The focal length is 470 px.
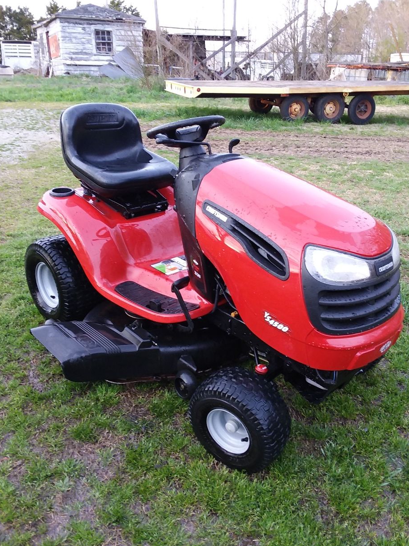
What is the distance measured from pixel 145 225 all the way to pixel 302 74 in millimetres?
16172

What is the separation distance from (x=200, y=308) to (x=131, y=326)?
1.63 ft

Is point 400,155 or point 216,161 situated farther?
point 400,155

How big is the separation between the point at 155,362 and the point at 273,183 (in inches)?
39.0

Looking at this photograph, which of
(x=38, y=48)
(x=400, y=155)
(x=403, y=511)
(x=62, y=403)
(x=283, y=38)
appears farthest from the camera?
(x=38, y=48)

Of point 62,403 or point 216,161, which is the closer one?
point 216,161

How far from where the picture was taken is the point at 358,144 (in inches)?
340

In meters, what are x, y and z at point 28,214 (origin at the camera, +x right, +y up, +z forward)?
(-1.82, 0.60, 4.93)

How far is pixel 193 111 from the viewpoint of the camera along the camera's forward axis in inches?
424

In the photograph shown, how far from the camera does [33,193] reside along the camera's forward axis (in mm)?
5633

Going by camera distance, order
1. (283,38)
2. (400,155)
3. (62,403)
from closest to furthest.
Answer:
(62,403)
(400,155)
(283,38)

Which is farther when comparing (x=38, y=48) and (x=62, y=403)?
(x=38, y=48)

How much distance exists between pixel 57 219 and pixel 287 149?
603cm

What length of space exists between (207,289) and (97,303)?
40.1 inches

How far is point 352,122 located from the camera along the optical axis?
1105 centimetres

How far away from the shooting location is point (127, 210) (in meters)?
2.70

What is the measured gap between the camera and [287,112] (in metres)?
10.6

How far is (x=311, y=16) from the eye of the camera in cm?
1638

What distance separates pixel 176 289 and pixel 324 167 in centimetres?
543

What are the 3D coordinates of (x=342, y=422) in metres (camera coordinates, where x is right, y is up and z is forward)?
(0.67, -0.72, 2.30)

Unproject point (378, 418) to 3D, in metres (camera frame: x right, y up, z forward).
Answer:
(0.85, -0.71, 2.32)

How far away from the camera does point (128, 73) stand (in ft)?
70.1

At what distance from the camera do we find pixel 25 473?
79.2 inches
